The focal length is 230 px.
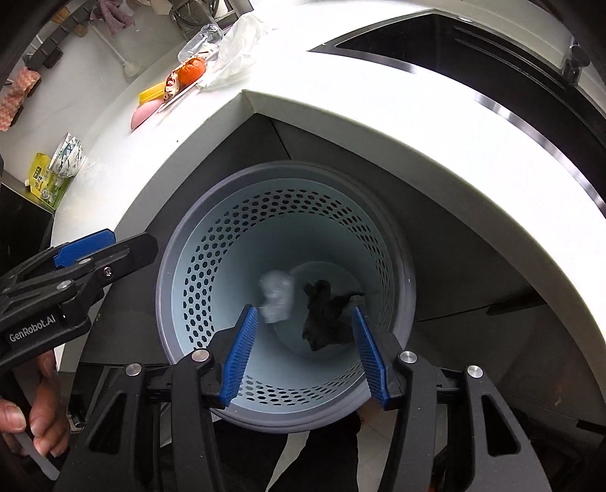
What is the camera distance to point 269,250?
375mm

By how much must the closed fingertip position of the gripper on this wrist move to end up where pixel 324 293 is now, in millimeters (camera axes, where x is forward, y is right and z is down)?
(272, 35, 26)

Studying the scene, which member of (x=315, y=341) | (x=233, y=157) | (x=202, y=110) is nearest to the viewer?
(x=202, y=110)

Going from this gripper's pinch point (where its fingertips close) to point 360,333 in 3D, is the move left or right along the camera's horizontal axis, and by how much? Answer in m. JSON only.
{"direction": "right", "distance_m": 0.025}

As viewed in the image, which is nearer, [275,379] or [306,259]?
[275,379]

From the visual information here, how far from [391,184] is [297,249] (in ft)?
0.79

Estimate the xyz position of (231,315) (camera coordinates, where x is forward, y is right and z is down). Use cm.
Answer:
(34.0, -11.2, 8.9)

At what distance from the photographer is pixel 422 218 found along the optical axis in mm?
192

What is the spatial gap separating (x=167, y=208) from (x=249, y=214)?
10.9cm

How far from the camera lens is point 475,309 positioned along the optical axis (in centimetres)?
24.0

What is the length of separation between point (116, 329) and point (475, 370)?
15.92 inches

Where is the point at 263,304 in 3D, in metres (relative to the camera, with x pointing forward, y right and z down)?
(0.413, -0.073, 0.085)

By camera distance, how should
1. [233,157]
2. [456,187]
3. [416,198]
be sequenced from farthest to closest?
[233,157]
[416,198]
[456,187]

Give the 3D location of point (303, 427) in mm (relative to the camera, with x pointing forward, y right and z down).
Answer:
(150, 0, 135)

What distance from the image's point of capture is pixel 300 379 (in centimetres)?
28.3

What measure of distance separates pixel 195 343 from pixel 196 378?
0.21 m

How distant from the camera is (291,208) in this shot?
0.30m

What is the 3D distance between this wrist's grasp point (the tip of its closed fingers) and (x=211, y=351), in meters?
0.06

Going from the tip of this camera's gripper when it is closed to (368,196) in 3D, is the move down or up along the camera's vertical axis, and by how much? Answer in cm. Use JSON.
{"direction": "up", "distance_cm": 8.9}

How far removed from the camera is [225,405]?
0.06 m

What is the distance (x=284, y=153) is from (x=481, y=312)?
34.2 centimetres

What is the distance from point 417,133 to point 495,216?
0.07 metres

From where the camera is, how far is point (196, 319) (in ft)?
0.87

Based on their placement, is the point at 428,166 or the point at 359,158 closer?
the point at 428,166

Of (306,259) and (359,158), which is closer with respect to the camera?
(359,158)

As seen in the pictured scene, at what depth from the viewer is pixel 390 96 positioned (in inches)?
5.41

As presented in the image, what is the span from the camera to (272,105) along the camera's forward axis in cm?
18.8
